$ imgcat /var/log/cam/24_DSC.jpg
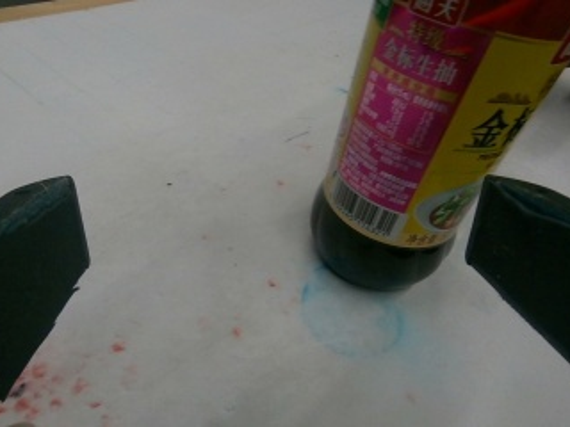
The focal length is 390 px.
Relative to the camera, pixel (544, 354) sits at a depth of 22.4 centimetres.
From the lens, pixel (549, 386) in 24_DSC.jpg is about 21.2 centimetres away.
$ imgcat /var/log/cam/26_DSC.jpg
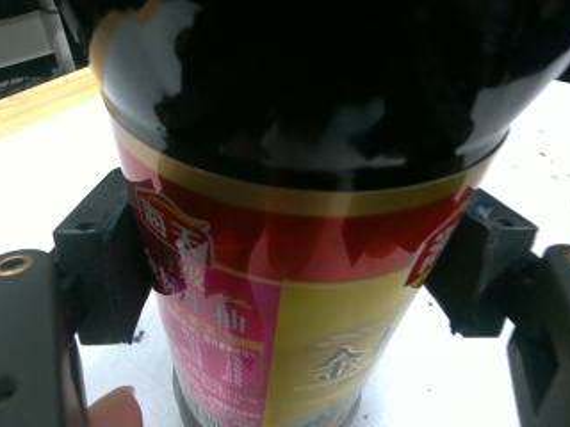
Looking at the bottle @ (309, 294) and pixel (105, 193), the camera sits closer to the bottle @ (309, 294).
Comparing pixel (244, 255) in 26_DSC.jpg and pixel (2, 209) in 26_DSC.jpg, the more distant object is pixel (2, 209) in 26_DSC.jpg.
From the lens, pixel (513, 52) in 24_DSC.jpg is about 13.6 centimetres away.
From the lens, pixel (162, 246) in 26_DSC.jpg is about 7.1 centimetres away.
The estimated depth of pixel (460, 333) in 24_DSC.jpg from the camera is 22.4 centimetres.
